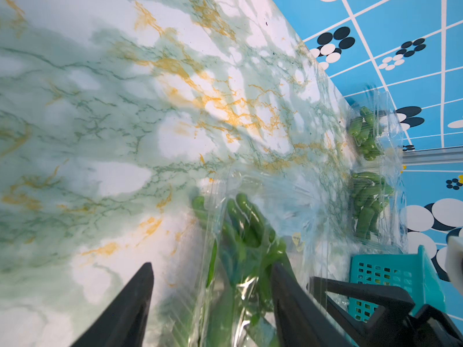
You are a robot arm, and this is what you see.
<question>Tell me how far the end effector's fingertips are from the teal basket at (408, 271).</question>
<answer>0.422 metres</answer>
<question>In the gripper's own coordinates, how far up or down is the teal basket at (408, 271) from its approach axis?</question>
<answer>down 0.211 metres</answer>
